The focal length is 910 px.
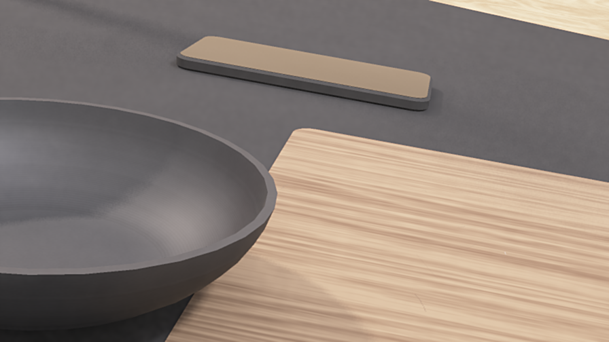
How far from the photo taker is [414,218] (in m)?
0.37

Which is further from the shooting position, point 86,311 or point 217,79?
point 217,79

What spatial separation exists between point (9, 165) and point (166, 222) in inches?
2.44

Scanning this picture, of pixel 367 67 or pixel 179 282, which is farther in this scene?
pixel 367 67

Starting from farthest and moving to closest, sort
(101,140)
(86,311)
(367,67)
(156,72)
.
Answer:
(367,67) → (156,72) → (101,140) → (86,311)

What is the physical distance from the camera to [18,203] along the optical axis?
0.31 m

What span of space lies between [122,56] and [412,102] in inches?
7.05

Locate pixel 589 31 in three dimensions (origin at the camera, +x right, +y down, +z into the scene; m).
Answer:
(0.808, -0.396, 2.567)

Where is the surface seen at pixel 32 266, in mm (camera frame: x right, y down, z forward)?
(-82, 29, 274)

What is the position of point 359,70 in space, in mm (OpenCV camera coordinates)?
(35, -63, 574)

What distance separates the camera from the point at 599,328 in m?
0.30

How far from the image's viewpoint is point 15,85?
1.525ft

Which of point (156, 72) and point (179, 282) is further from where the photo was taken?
point (156, 72)

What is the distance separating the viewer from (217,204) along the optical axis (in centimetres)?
30.3

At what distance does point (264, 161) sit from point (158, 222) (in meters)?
0.11

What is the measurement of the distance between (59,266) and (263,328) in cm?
6.6

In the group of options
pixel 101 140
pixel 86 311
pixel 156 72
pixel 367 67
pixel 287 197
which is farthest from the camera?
pixel 367 67

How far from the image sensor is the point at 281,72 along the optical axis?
54.0 cm

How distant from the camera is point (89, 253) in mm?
287

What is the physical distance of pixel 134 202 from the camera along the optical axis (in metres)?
0.32

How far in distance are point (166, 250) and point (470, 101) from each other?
0.33m

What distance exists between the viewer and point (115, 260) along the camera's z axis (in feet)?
0.94

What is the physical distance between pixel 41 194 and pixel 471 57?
465 millimetres
